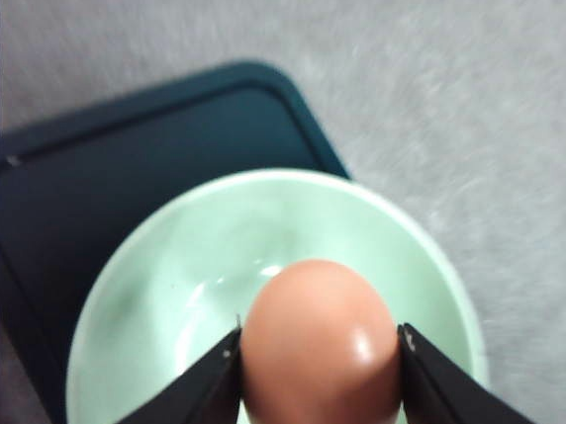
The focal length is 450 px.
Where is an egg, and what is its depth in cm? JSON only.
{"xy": [320, 352], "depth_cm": 9.9}
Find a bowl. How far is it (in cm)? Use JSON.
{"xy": [172, 290], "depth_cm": 16.9}
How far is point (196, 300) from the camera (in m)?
0.18
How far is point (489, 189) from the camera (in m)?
0.28
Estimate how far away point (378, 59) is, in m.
0.28
